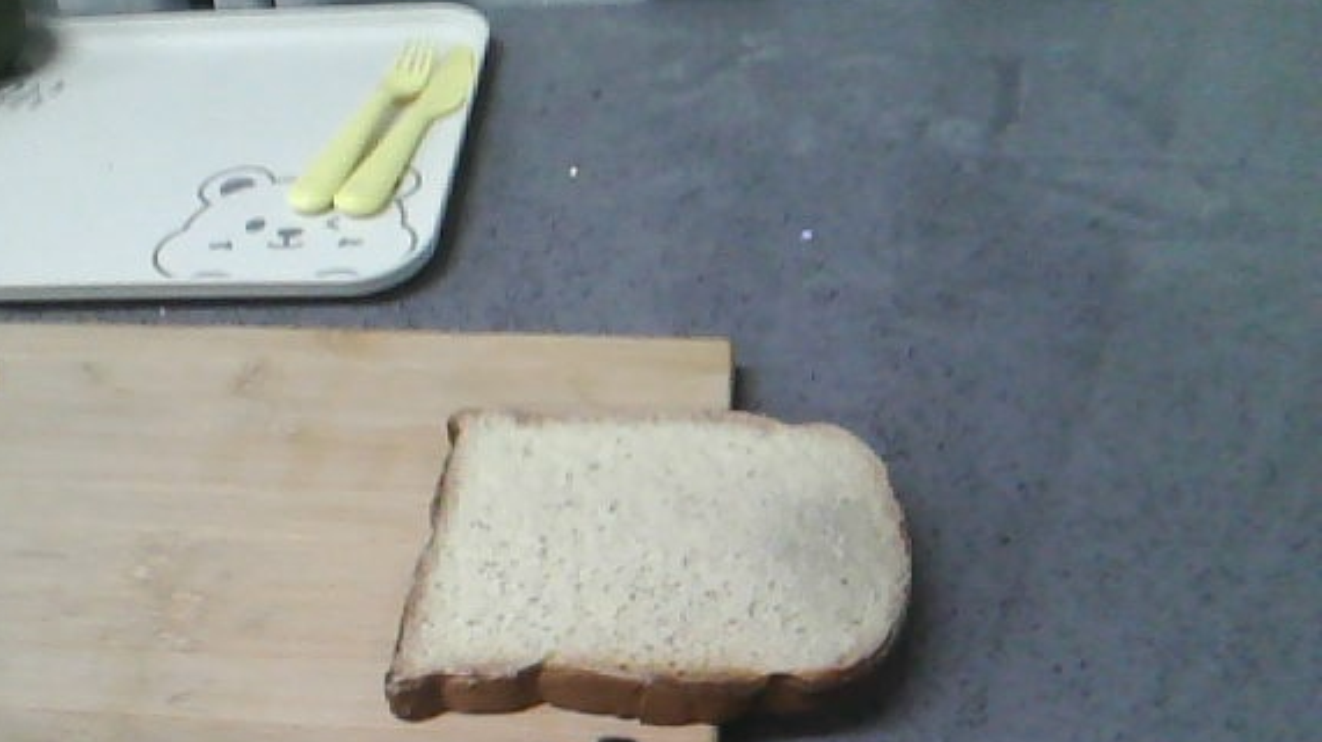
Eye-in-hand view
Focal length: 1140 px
<question>Estimate the bread seen at (655,569)'s real width, not how big it looks in the image. Reply in plain English.</question>
<answer>The physical width of the bread seen at (655,569) comes out to 5.3 inches.</answer>
